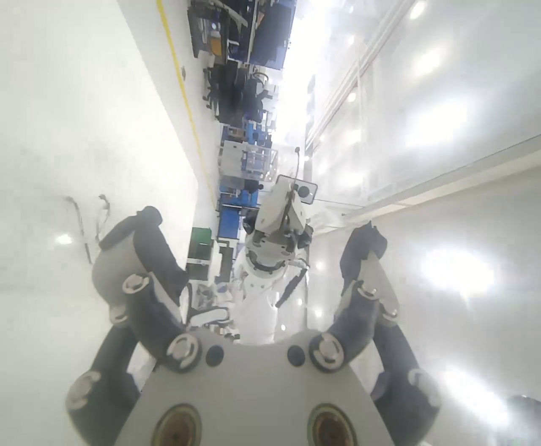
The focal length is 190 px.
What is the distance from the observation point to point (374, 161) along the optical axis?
141.86 inches

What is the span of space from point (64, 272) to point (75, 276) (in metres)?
0.017

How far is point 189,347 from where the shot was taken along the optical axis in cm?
6.2

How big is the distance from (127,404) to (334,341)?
7.5 centimetres

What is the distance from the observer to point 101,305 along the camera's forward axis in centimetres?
30.0

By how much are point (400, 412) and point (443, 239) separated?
310.6 cm

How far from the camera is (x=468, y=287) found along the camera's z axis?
1902 millimetres

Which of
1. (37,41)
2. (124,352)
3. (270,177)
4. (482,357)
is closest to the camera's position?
(124,352)

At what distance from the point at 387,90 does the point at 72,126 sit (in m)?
4.628

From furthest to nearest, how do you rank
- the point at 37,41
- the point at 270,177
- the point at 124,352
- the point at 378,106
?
the point at 270,177
the point at 378,106
the point at 37,41
the point at 124,352

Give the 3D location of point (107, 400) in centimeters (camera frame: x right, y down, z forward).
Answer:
(-5.2, 6.1, 6.4)

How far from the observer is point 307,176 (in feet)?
21.254

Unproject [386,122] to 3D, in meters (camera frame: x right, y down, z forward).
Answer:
(2.252, -1.762, 3.362)

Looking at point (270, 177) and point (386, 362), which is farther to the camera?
point (270, 177)

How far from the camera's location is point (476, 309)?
6.031ft

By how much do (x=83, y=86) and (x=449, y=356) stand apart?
3270 millimetres

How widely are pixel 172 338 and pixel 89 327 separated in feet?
1.070

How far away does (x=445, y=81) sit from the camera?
2313 mm

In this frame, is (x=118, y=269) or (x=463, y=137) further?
(x=463, y=137)

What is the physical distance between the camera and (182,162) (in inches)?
23.38

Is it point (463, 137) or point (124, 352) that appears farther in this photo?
point (463, 137)

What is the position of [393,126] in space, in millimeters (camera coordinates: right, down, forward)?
(2259, -1606, 3201)

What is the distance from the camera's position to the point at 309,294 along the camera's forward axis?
5772 millimetres
